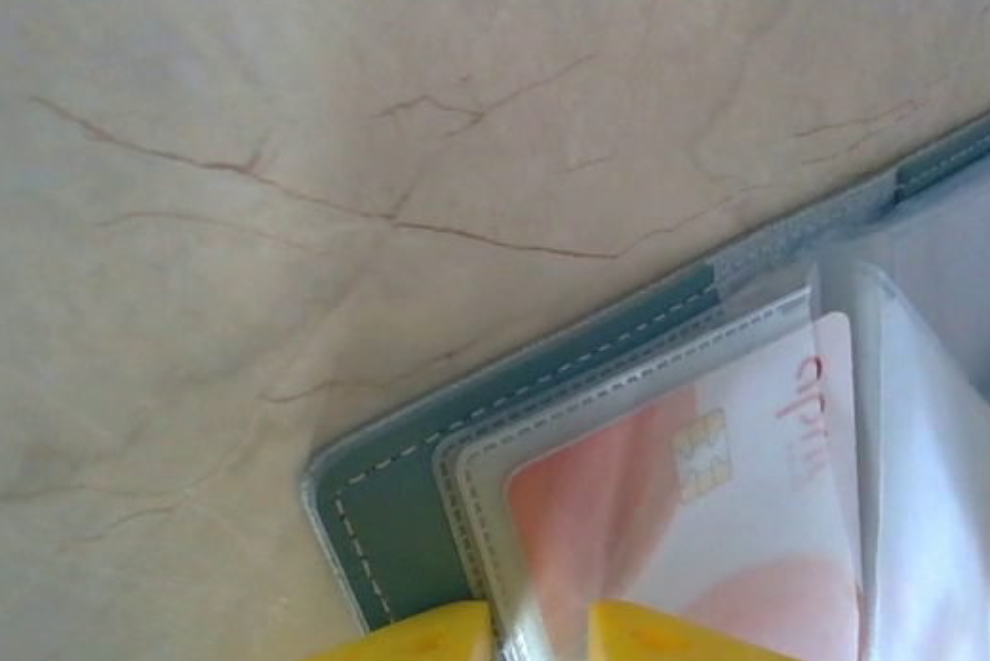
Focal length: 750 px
<question>Of left or right, which half of the picture lacks the red-and-white credit card at (x=695, y=507)?</question>
<answer>left</answer>
<question>To reach the red-and-white credit card at (x=695, y=507) from the image centre, should the gripper move away from or towards the image's left edge?</question>
<answer>away from</answer>
